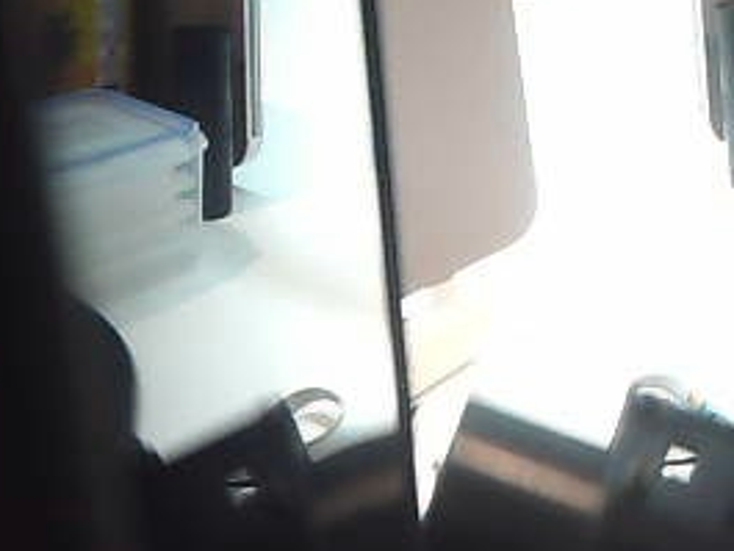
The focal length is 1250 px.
1. hey which is further back, the point at (702, 491) or the point at (619, 231)
Return JSON.
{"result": "point at (619, 231)"}
2. Measured from the camera, is the point at (452, 9) farther than the point at (530, 455)? Return JSON.
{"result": true}
3. How far back from the lens is the point at (569, 300) (cm)? Return JSON.
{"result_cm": 93.8}
4. Work out how far the point at (677, 516) is from the camera's viewpoint. (in cm) Return JSON.
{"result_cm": 24.2}
5. Measure the point at (530, 455) to the point at (677, 516), straight line. (in cm) Return JSON.
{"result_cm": 3.1}
